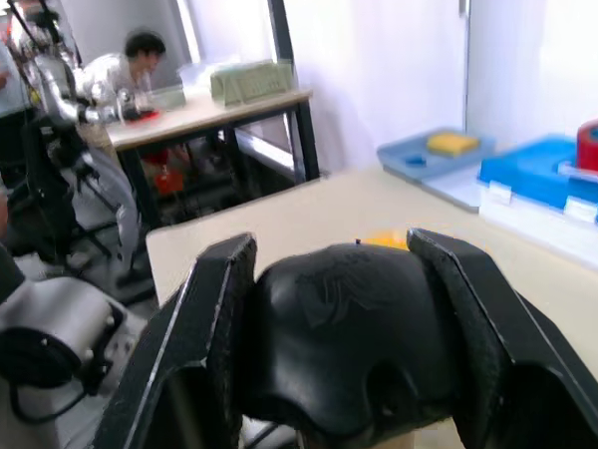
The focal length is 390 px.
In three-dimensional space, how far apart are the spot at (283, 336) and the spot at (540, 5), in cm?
101.3 cm
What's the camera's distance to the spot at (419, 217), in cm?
69.3 cm
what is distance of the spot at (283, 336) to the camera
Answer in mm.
68 mm
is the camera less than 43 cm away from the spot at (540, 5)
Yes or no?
no
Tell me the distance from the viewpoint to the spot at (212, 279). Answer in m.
0.070 m
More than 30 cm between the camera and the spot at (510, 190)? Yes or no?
yes
